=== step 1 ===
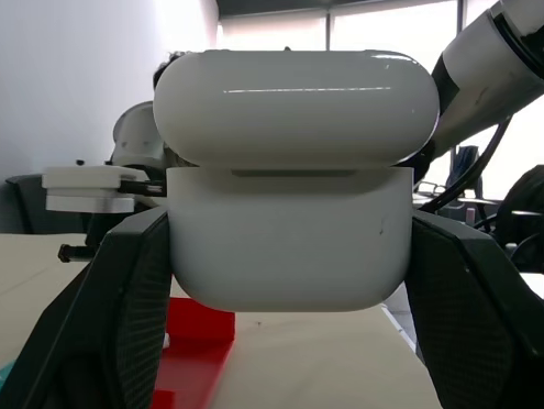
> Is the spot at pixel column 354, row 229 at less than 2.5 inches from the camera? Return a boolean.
False
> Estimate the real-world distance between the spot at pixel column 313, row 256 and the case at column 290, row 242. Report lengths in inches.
0.2 inches.
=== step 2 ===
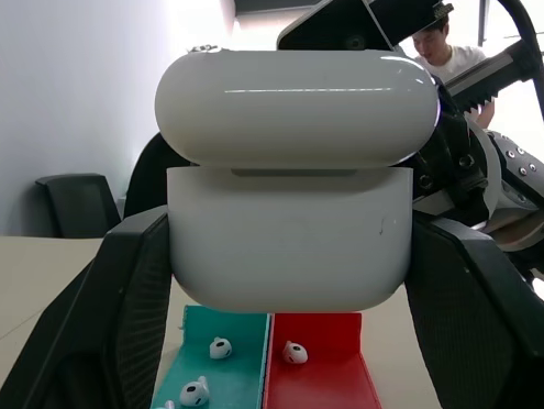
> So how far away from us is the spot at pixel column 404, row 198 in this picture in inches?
3.5 inches.
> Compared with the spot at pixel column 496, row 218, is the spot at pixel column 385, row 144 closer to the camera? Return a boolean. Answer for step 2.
True
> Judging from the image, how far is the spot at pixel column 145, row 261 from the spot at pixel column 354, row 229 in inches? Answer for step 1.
1.6 inches.
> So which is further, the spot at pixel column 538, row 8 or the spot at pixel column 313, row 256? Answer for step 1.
The spot at pixel column 538, row 8.
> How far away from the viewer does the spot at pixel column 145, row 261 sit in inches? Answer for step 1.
2.9 inches.
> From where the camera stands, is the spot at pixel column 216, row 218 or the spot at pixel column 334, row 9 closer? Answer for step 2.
The spot at pixel column 216, row 218.
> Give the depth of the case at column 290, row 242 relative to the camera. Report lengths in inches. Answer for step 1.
3.4 inches.
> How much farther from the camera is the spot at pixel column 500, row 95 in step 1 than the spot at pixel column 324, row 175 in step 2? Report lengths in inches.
9.3 inches.
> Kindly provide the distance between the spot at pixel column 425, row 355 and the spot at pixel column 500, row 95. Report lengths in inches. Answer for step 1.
11.6 inches.
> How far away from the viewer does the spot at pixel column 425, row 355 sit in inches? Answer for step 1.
3.4 inches.
